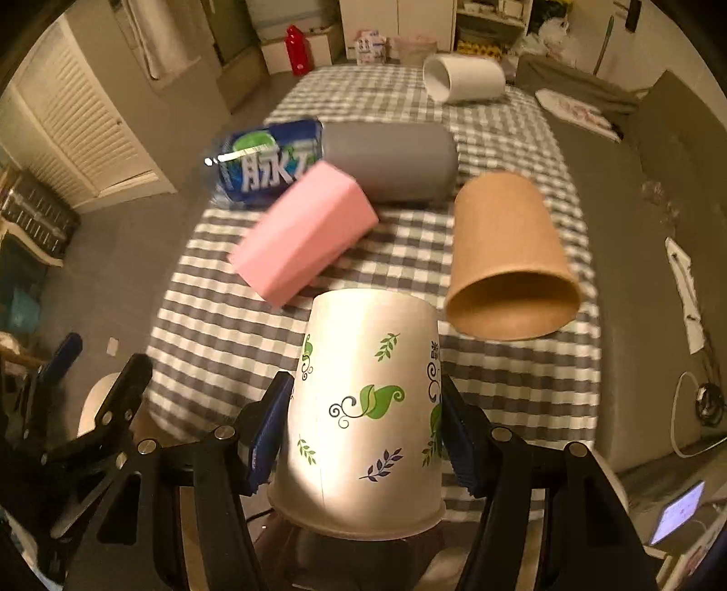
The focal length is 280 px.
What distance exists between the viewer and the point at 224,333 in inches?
7.94

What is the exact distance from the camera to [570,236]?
0.209 m

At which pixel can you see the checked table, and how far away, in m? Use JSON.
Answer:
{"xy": [218, 328], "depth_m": 0.204}

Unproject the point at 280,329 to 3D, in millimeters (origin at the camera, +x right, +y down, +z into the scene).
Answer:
(-61, 18, 200)

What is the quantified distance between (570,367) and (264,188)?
11.43 inches

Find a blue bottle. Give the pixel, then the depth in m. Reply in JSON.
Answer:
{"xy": [268, 159], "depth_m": 0.197}

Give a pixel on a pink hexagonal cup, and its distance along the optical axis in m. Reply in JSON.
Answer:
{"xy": [305, 232], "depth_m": 0.168}

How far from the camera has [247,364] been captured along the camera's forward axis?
19.2 centimetres

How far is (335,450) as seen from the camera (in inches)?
2.93

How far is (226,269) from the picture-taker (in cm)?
22.3

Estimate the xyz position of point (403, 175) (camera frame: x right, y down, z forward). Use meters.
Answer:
(0.029, -0.095, 0.187)

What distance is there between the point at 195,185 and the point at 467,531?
1.368 m

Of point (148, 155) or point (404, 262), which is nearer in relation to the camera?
point (404, 262)

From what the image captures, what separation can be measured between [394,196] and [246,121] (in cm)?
142.8

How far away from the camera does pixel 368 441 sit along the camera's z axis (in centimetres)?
7.4

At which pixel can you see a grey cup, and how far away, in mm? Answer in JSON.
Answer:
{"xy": [391, 159], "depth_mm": 180}

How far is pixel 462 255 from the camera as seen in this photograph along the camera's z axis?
0.148 metres

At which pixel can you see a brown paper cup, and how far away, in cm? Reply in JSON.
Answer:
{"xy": [509, 255], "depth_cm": 11.9}

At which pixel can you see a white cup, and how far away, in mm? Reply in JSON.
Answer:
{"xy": [464, 77], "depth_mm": 248}

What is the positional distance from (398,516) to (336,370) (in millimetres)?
52

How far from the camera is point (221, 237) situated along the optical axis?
0.236 m

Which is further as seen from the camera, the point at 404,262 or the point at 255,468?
the point at 404,262

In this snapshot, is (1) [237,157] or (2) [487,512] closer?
(2) [487,512]
